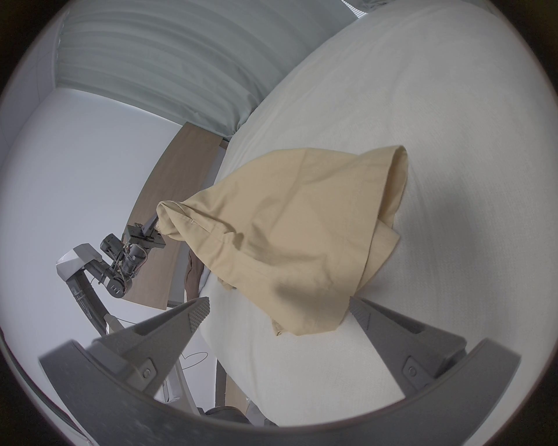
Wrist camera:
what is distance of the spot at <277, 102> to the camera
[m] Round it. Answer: The spot at <277, 102> sits about 0.59 meters away.
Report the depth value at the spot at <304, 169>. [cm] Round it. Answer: The spot at <304, 169> sits about 17 centimeters away.
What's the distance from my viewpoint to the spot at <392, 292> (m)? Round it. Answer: Its depth is about 0.10 meters.
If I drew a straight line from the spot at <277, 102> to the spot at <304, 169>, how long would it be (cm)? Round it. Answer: It comes to 65 centimeters.
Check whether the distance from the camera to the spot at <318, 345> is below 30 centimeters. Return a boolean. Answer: true
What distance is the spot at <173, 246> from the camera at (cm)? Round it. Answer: Looks like 86 centimeters.
